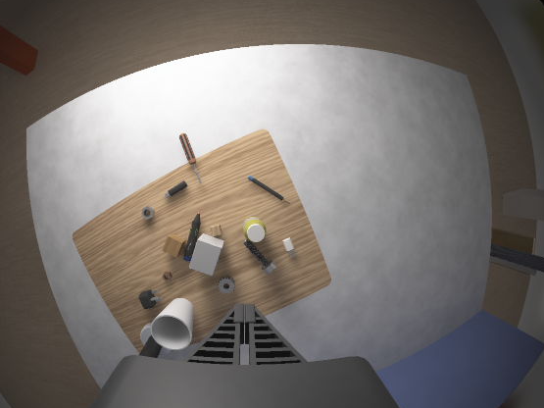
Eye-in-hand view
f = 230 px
Query: sideways offset the plug seen at 289,246 vs gripper
Answer in m. A rough figure will do. Just the number. Count right as positive.
Result: +0.09
Query: Does point 190,159 lie closer than 0.23 m to the tips of the claw? (Y/N)
Result: N
Query: How far in the gripper's pointing direction does the bottle lie beyond the fingertips? Answer in m. A rough figure will do. Just the number.
Result: 0.24
Query: Is the block seen at 206,254 left or right of the gripper, and by how much? Answer in m. A rough figure will do. Just the number. Use signs: + is right.
Result: -0.07
Query: You're looking through the wrist camera. How would you move to aim straight at the block seen at 216,229? Answer in m. A rough figure will do. Just the number. Count right and down as positive.
Result: [-0.06, -0.01]
Query: From the tips of the fingers, how far is it to the bolt? Answer in m. A rough figure will do. Just the number.
Result: 0.32
